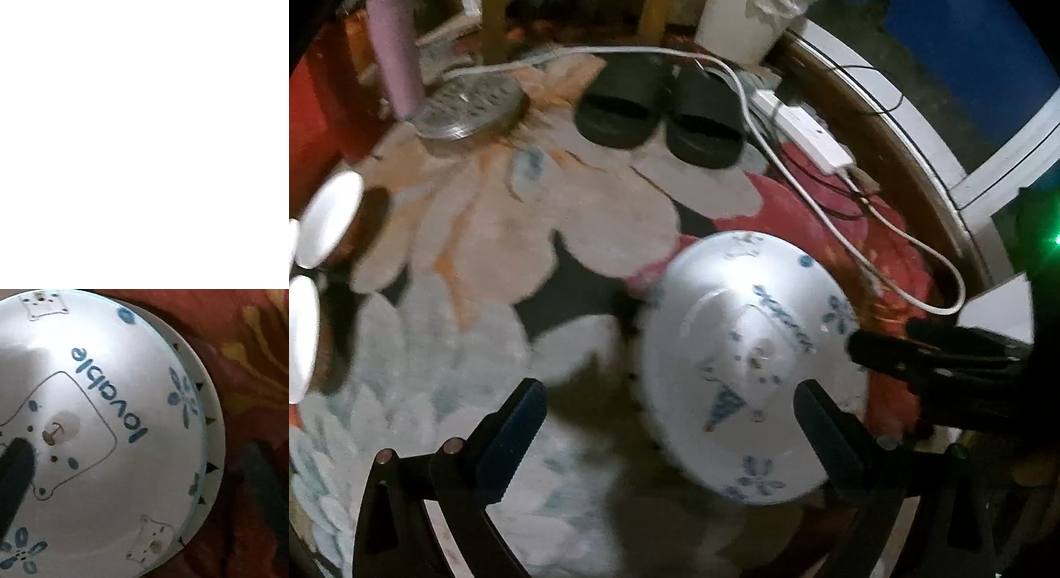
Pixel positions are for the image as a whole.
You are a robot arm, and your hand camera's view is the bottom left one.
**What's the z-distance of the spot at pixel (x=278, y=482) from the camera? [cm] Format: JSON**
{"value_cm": 9.4}

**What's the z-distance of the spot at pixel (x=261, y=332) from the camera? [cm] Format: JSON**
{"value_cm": 19.8}

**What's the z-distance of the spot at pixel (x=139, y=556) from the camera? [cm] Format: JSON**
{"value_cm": 16.1}

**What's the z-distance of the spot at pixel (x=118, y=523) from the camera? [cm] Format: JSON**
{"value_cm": 17.9}

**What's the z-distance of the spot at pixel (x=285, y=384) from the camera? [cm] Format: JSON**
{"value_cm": 19.6}

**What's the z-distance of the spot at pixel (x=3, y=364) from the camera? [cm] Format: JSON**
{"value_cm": 18.5}

